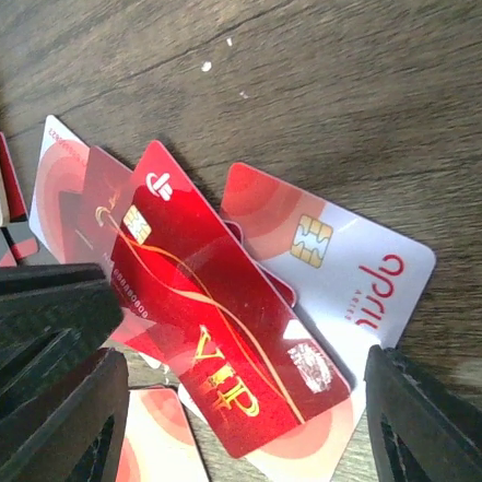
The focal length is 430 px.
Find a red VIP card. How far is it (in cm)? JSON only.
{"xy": [253, 367], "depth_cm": 11.8}
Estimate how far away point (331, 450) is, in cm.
11.0
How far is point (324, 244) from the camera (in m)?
0.100
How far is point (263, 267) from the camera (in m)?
0.111
